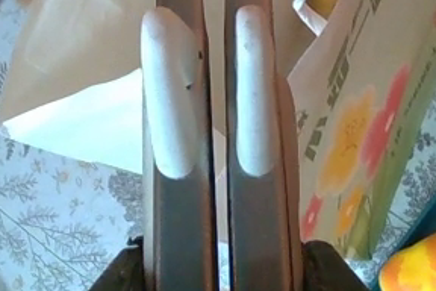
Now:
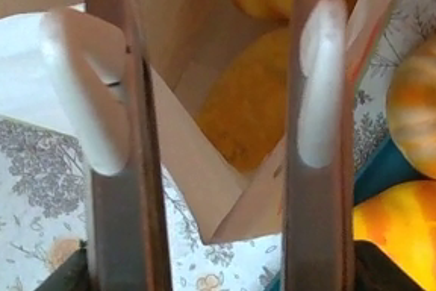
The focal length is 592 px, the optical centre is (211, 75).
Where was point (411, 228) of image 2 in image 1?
out of view
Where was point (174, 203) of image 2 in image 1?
hidden
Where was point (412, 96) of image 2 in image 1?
out of view
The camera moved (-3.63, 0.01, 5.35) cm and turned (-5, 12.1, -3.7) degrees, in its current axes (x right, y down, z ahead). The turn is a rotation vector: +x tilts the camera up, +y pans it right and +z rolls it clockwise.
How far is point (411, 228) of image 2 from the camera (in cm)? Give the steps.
In image 1: out of view, so can't triangulate
Depth ≈ 29.9 cm
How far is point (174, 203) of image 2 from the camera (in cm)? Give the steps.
In image 1: hidden, so can't triangulate
Depth ≈ 37.3 cm
